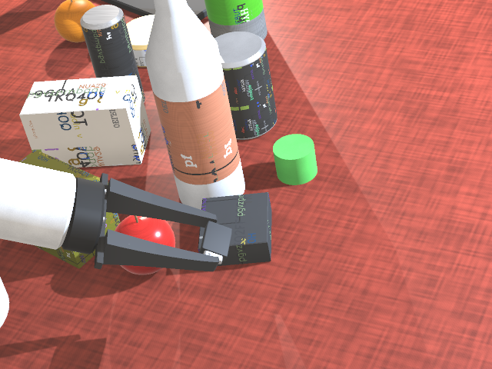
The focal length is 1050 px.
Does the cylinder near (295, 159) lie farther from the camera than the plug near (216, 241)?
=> Yep
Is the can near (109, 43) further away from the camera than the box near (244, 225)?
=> Yep
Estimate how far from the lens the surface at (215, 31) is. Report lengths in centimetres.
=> 139.7 centimetres
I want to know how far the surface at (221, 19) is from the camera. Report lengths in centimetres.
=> 137.6 centimetres
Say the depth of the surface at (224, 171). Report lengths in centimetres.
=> 112.9 centimetres
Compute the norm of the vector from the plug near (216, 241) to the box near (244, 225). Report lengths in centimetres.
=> 13.1 centimetres
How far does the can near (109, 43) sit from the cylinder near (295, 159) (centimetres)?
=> 28.2 centimetres
